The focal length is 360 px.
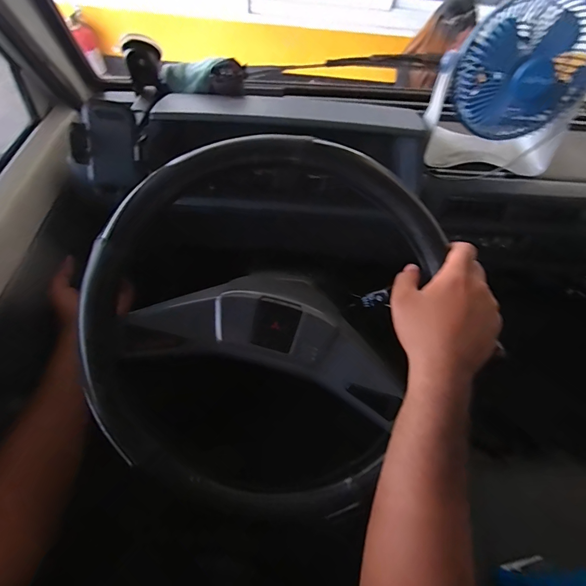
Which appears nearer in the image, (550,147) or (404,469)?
(404,469)

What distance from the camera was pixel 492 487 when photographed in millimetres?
725

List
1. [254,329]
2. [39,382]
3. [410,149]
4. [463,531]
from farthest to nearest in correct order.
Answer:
[410,149] > [39,382] > [254,329] > [463,531]

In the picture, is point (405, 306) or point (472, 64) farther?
point (472, 64)

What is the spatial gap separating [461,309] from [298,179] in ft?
1.19

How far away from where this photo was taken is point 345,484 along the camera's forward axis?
369 mm

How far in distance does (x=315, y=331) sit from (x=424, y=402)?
133 mm

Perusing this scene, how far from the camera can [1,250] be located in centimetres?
44.2

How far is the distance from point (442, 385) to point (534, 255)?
48.1cm

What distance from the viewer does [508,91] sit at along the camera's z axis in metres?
0.47

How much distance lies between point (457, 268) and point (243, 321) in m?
0.23

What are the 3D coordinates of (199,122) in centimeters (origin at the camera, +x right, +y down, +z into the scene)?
(-12.2, -22.1, 46.3)

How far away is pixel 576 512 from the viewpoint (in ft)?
2.01

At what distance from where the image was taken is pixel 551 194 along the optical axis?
525 millimetres

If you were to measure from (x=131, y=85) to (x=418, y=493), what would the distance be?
0.71 metres

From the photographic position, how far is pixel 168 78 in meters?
0.59

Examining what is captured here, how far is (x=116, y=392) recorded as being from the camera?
0.39 metres

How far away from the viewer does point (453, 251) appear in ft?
1.19

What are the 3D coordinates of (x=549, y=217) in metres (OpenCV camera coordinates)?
(0.395, -0.117, 0.550)

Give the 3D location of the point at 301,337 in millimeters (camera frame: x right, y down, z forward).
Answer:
(9, 49, 394)

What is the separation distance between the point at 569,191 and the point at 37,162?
78.3 centimetres

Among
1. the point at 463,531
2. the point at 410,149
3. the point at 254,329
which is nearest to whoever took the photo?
the point at 463,531

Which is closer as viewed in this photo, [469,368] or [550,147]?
[469,368]
